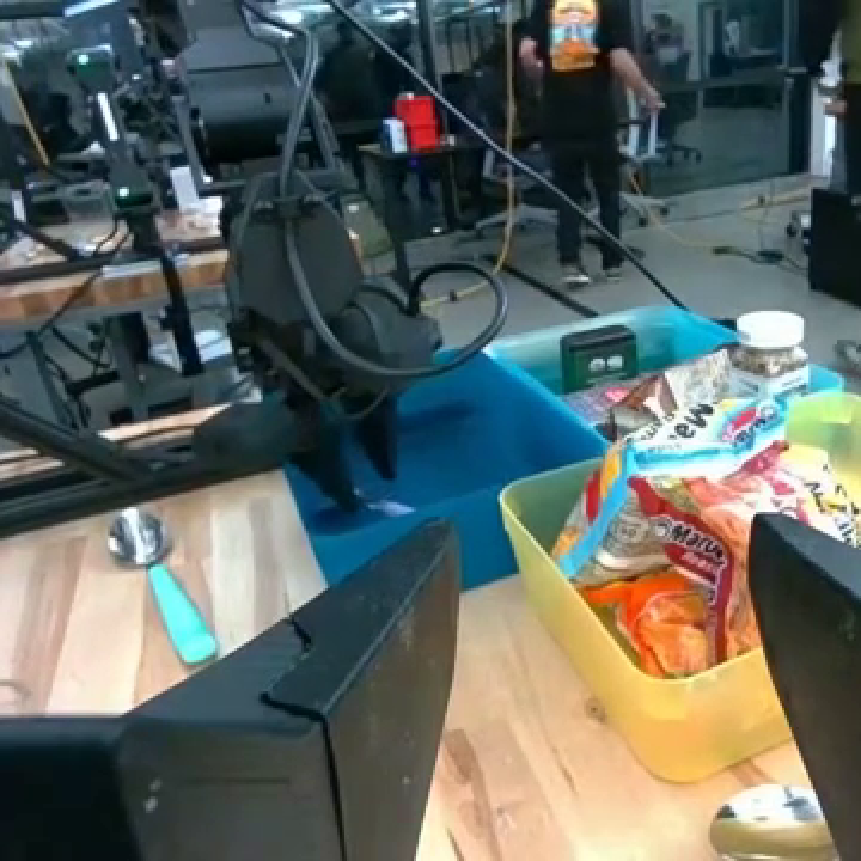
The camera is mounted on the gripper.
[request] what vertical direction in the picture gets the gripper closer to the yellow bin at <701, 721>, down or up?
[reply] down
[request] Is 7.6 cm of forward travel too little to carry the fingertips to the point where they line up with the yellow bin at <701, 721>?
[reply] yes
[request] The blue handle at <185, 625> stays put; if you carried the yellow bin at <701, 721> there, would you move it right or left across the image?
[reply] left
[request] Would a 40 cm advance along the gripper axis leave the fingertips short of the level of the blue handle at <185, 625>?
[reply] no
